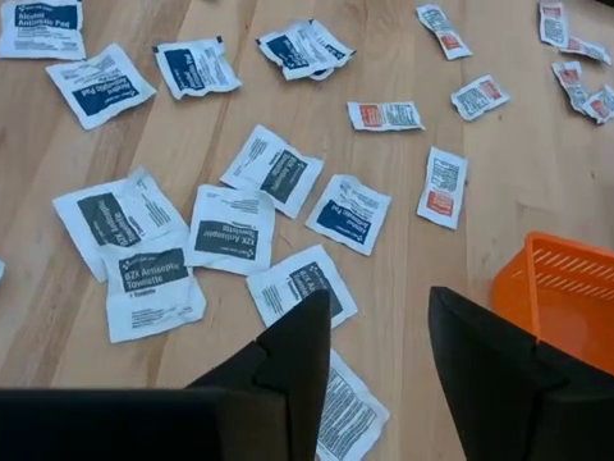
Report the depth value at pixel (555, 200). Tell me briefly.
33.1 cm or so.
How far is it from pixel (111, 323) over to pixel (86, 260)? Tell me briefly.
It's about 3.8 cm.
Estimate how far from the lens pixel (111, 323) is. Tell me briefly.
That's 22.4 cm.
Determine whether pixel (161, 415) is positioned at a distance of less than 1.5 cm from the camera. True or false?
False.
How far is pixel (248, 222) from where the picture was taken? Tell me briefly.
Estimated at 26.2 cm.
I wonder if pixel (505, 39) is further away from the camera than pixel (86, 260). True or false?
True.
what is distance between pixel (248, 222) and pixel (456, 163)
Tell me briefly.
I'd say 17.1 cm.
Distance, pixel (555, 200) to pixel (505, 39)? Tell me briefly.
Close to 17.8 cm.
